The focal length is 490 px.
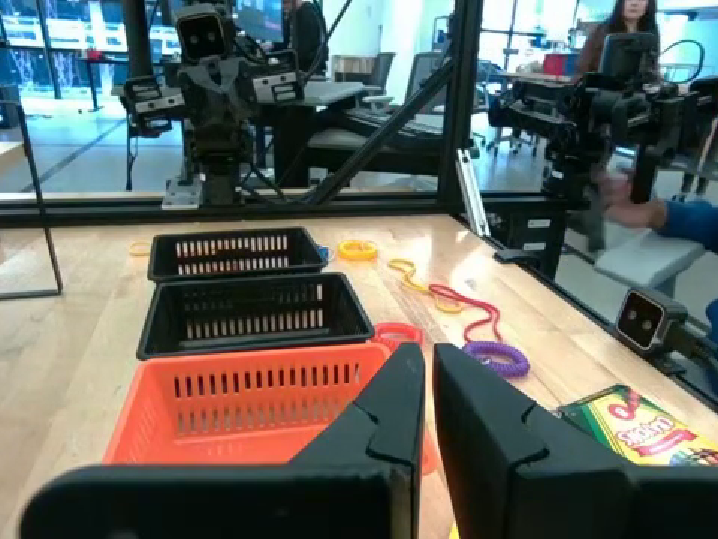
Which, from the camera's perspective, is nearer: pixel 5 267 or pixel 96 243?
pixel 5 267

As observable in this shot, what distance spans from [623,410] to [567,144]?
58.5cm

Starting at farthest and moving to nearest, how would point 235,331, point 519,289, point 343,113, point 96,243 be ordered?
point 343,113
point 96,243
point 519,289
point 235,331

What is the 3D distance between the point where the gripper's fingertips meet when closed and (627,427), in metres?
0.277

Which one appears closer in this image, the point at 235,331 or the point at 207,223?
the point at 235,331

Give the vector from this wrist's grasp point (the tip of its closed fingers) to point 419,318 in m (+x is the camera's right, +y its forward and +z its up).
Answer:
(0.045, 0.366, -0.028)

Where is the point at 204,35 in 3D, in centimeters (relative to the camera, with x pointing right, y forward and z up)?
(-16.5, 52.5, 25.0)

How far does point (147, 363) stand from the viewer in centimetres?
29.0

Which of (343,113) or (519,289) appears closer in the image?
(519,289)

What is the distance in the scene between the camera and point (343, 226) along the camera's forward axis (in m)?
0.720

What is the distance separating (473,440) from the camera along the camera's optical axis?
73 mm

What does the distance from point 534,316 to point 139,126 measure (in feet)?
1.487

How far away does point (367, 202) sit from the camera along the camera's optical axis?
0.783 metres

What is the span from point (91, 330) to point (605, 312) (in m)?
0.522

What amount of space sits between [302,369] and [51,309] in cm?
29.6

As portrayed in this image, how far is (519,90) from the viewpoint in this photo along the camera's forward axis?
3.159ft

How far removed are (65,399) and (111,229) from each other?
0.373m

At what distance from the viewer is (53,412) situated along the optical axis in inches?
13.15

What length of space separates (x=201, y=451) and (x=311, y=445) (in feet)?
0.883

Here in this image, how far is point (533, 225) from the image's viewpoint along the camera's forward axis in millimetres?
844

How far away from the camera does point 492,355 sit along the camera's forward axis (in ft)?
1.351

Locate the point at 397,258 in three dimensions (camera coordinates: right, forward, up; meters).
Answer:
(0.049, 0.614, 0.014)

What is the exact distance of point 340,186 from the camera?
2.482 feet

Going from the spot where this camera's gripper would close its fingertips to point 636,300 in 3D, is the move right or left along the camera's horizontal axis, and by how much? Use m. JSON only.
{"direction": "right", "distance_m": 0.235}

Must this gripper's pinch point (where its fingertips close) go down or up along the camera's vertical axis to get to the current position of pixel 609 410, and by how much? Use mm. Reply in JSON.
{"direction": "down", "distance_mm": 79}

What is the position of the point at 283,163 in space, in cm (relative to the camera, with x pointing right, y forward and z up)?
(-16.2, 105.5, 22.7)

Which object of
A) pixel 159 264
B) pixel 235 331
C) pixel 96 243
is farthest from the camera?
pixel 96 243
